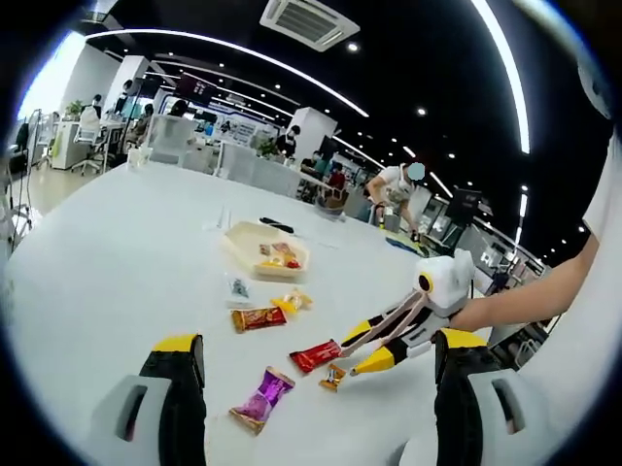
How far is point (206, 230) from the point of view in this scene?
1.493 feet

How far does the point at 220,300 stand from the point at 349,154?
6.01 meters

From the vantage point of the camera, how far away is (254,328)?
272mm

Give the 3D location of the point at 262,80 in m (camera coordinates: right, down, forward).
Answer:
(-1.370, -4.144, 4.054)

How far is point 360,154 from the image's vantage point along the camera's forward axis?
5641mm

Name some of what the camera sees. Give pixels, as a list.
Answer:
- cream container (238, 242)

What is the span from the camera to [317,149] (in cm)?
536.1

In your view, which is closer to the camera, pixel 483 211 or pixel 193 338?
pixel 193 338

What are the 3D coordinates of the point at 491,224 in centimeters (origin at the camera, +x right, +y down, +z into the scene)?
(564.0, -46.0, 480.4)

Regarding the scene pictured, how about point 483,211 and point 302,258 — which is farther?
point 483,211

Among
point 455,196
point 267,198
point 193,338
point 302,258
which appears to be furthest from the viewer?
point 455,196

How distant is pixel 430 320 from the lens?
0.728 ft

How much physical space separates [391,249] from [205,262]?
998 mm

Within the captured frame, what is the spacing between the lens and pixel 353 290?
511 mm

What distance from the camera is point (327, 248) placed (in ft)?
2.32

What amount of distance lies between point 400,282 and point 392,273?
0.06 metres

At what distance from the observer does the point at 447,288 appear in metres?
0.21

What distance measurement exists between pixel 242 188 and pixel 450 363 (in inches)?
40.52
